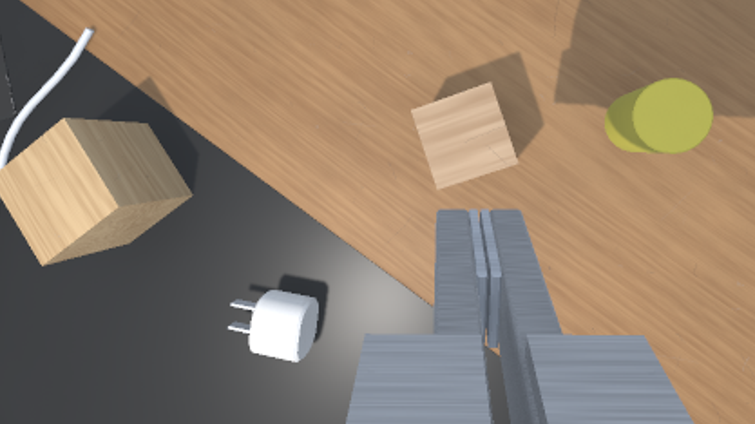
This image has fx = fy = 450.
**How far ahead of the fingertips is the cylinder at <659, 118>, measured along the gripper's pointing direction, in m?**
approximately 0.065 m

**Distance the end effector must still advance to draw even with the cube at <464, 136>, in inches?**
approximately 3.3 in

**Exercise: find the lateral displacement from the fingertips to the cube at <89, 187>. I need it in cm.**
17.9 cm to the left

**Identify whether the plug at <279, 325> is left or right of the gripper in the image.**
left

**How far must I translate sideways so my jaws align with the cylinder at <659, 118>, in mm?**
77 mm to the right

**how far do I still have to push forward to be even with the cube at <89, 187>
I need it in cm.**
approximately 8.4 cm

